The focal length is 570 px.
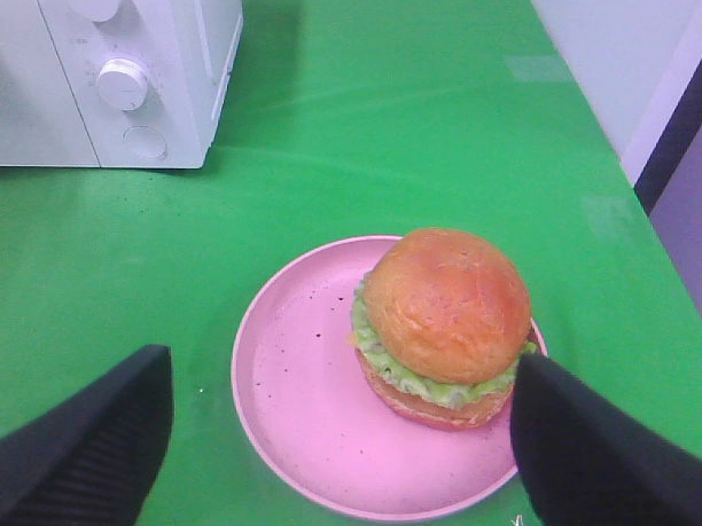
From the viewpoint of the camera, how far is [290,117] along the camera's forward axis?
0.600 m

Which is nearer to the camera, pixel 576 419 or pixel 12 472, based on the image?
pixel 12 472

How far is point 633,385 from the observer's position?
0.396 m

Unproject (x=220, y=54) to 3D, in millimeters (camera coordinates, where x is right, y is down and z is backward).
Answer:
(-132, -212, -577)

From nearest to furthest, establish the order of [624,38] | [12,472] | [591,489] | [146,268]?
[12,472], [591,489], [146,268], [624,38]

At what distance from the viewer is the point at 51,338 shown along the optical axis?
42.1 centimetres

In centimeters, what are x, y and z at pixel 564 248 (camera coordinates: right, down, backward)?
(17.9, -1.3, -48.2)

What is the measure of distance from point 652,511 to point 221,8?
605mm

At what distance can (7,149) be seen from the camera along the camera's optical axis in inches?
19.86

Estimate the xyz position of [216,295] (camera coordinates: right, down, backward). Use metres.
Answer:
(-0.105, 0.025, -0.446)

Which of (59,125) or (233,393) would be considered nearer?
(233,393)

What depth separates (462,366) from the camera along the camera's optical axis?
0.321 m

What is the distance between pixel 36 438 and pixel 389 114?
560mm

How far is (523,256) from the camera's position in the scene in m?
0.475

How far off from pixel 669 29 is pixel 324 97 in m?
0.332

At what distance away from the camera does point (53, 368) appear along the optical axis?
40.5 cm

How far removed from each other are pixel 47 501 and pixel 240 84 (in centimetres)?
61.7

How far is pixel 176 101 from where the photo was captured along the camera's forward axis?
0.469 m

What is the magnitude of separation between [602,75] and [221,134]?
401 mm

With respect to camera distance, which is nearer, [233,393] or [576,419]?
[576,419]

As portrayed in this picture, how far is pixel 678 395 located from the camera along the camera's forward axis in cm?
39.5

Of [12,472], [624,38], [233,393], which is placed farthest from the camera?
[624,38]

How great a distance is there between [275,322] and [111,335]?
4.77 inches
